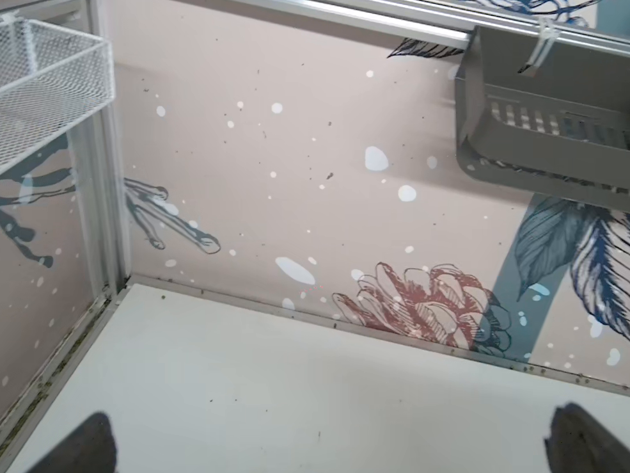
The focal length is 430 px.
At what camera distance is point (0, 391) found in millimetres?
519

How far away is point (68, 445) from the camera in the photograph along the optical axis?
8.9 cm

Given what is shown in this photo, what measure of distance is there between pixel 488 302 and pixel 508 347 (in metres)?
0.086

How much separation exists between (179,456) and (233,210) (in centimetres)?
27.5

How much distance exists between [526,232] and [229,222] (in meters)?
0.400

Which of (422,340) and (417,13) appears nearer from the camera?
(417,13)

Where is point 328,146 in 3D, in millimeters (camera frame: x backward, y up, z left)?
(-528, 107, -17)

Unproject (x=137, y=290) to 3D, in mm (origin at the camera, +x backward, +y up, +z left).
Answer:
(-637, -69, 254)

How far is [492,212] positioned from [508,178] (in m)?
0.213

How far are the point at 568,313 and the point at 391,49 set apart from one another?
0.434 meters

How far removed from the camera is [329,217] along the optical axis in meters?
0.586

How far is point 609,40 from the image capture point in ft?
1.230

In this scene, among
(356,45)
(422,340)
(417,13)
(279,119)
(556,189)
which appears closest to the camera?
(556,189)

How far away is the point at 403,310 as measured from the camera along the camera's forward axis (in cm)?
65.4

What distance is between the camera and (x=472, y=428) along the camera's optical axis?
552 mm

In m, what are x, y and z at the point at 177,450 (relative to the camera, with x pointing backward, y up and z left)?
(-0.486, -0.207, 0.144)

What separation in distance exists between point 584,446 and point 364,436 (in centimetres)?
47.6

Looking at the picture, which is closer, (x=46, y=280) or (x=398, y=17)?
(x=398, y=17)

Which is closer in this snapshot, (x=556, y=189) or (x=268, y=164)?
(x=556, y=189)

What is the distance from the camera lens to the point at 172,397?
0.527 metres

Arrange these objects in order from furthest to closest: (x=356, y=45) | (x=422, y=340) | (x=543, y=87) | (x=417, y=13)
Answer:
(x=422, y=340) → (x=356, y=45) → (x=543, y=87) → (x=417, y=13)

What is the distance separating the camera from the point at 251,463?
1.601ft

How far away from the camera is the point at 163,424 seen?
1.651 feet
